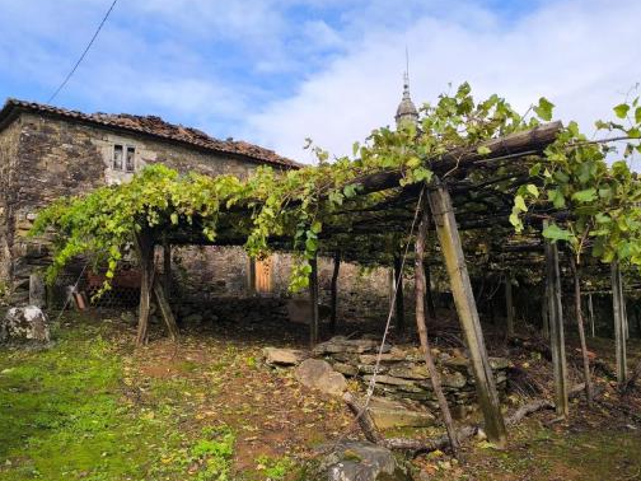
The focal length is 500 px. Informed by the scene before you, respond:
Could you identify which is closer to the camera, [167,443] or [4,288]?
[167,443]

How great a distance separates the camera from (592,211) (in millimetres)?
4049

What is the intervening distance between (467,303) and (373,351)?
2.74m

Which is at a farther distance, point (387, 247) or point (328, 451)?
point (387, 247)

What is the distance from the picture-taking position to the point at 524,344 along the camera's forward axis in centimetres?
932

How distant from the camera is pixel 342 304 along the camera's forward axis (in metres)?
16.8

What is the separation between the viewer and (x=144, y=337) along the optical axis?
8924 millimetres

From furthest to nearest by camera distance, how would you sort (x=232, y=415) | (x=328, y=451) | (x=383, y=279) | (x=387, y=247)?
(x=383, y=279), (x=387, y=247), (x=232, y=415), (x=328, y=451)

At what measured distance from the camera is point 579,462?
15.5ft

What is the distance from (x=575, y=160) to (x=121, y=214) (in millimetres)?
6459

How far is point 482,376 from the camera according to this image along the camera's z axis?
189 inches

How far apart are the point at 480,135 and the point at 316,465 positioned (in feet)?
10.2

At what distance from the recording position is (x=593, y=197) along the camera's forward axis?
3.91m

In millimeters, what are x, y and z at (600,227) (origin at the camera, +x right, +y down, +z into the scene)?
(2322, -111, 4096)

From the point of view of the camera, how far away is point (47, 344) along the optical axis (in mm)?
8311

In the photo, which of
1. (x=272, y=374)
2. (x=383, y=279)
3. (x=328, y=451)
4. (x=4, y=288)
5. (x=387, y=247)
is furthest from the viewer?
(x=383, y=279)

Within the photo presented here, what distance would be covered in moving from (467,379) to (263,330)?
5793 mm

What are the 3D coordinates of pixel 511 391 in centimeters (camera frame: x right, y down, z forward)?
(273, 215, 704)

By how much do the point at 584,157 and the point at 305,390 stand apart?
4552mm

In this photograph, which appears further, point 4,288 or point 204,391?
point 4,288

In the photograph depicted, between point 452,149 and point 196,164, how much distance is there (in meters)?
11.3

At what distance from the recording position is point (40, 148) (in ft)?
40.6

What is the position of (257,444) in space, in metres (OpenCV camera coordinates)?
(-0.62, 2.03, 4.98)
